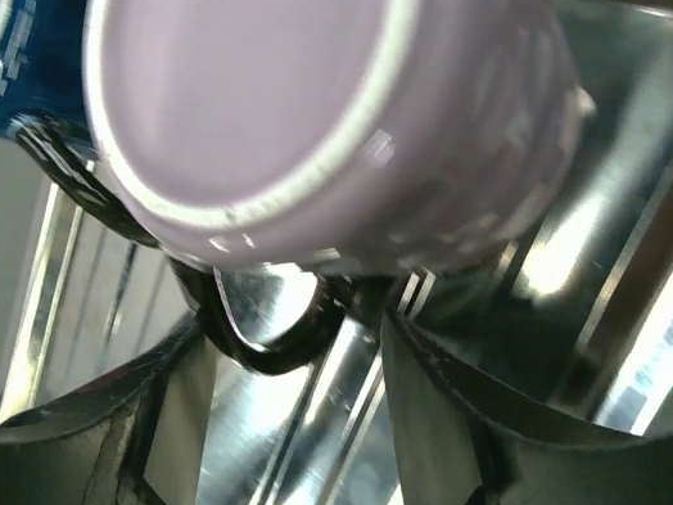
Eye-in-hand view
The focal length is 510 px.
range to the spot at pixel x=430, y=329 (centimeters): 15.4
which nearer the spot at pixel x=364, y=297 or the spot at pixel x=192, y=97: spot at pixel x=192, y=97
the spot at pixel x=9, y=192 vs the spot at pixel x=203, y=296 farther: spot at pixel x=9, y=192
